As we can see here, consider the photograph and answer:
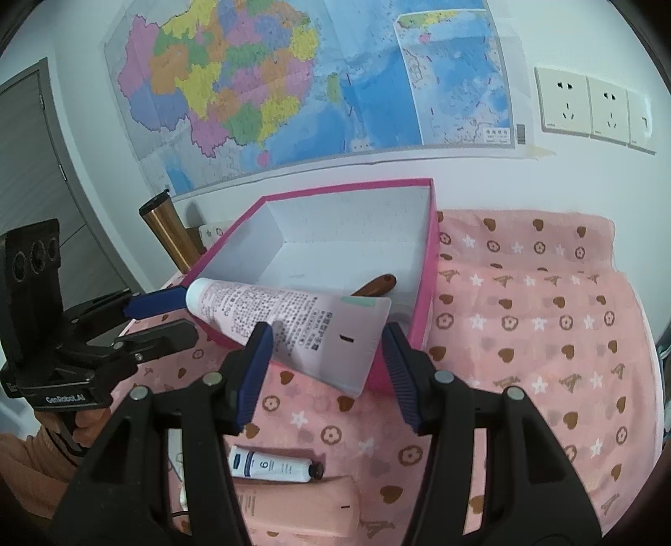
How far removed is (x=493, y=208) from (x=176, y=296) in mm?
398

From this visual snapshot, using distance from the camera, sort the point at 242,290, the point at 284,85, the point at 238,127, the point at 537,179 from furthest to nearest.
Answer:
the point at 238,127, the point at 284,85, the point at 537,179, the point at 242,290

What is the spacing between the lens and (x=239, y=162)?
456mm

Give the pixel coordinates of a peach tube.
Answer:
[298, 508]

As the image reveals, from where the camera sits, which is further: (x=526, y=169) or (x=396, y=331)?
(x=526, y=169)

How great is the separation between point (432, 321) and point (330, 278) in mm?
164

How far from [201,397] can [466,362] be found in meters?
0.243

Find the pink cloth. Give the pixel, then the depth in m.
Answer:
(524, 336), 0.208 m

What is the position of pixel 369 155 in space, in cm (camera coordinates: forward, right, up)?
(34.8, 6.4, 15.6)

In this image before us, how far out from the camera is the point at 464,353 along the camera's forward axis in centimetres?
22.7

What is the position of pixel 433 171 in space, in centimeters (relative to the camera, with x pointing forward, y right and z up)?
(32.5, 15.2, 12.9)

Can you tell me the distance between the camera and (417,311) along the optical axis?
0.168 metres

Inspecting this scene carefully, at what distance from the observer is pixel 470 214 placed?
317mm

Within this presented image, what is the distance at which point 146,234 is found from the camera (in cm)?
89.9

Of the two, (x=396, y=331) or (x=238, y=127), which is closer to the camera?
(x=396, y=331)

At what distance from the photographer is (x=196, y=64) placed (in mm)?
334

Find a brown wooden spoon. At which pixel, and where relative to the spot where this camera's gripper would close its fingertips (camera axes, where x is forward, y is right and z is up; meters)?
(378,286), offset (0.186, 0.064, 0.008)

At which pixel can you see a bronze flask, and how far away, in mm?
(168, 231), 492 mm

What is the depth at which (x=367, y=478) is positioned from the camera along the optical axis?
0.160m

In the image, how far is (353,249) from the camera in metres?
0.413

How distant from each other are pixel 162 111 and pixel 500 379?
2.510ft
